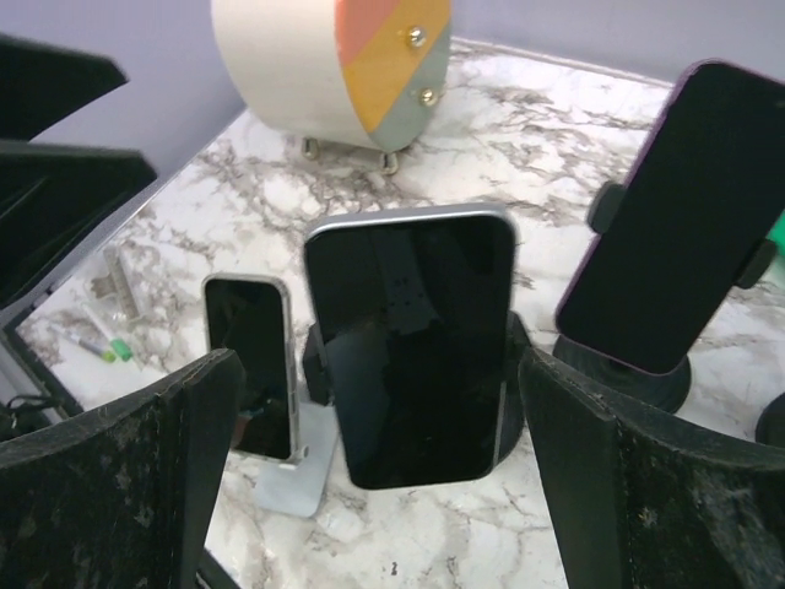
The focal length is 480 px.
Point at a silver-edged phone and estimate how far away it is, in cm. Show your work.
Position in the image: (411, 344)
Edge pixels: (306, 350), (506, 344)
Size in the image = √((506 − 306)² + (350 − 344)²) = 200 px
Actual size ≈ 7.5 cm
Distance = focal length × actual size / size in the image = 480 × 7.5 / 200 = 18.0 cm
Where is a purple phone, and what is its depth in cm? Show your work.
Position in the image: (669, 246)
Edge pixels: (623, 362), (754, 73)
Size in the image = √((754 − 623)² + (362 − 73)²) = 317 px
Actual size ≈ 14.5 cm
Distance = focal length × actual size / size in the image = 480 × 14.5 / 317 = 22.0 cm
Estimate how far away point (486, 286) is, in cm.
16.3
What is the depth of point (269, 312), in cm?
35.2
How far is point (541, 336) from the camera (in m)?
0.46
